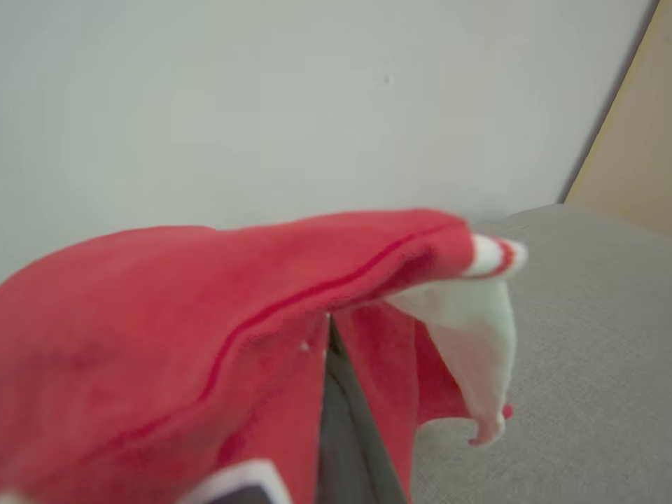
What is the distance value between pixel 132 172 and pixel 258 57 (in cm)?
18.0

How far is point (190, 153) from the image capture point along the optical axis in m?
0.371

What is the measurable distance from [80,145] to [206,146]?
0.122m

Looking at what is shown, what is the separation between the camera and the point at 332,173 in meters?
0.493

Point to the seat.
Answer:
(626,336)

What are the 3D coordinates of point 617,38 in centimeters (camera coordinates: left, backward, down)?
(-54.5, -71.1, -41.6)

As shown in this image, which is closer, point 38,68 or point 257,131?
point 38,68

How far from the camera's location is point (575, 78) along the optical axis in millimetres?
702

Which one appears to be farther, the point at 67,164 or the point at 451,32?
the point at 451,32

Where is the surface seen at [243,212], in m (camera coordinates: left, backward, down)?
(0.123, -0.442, -0.052)

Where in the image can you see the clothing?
(171, 329)

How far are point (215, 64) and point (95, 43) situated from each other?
0.107 metres

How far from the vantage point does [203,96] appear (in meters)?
0.354

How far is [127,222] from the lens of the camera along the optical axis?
36.3 cm

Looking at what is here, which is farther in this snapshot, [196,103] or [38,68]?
[196,103]

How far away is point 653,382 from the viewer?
0.895 ft

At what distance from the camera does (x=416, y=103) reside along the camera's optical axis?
1.701 feet

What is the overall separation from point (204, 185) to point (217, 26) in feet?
0.520

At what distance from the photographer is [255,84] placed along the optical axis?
1.239 feet
